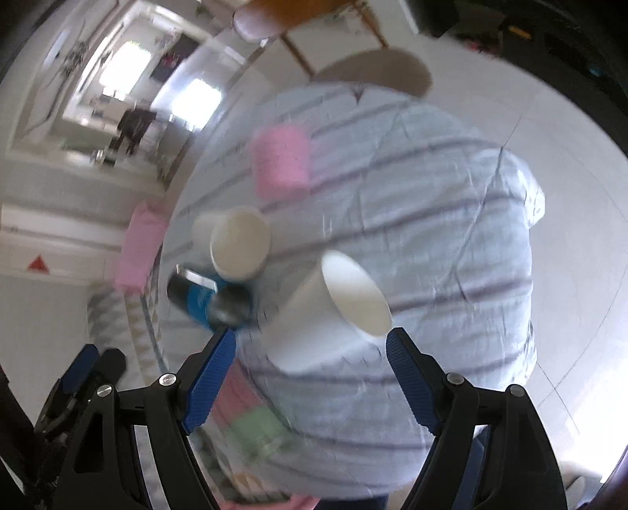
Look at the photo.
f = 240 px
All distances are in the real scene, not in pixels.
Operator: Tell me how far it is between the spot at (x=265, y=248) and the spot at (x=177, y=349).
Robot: 10.1 inches
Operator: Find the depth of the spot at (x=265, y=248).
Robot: 10.1 inches
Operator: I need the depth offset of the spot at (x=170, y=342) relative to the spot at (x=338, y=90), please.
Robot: 5.6 inches
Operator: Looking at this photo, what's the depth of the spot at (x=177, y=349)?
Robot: 13.9 inches
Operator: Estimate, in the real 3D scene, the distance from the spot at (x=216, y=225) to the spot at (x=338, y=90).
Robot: 8.4 inches
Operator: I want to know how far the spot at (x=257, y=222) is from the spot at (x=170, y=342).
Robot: 11.9 inches
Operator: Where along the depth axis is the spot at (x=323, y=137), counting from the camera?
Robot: 9.2 inches
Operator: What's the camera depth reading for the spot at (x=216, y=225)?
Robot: 8.3 inches
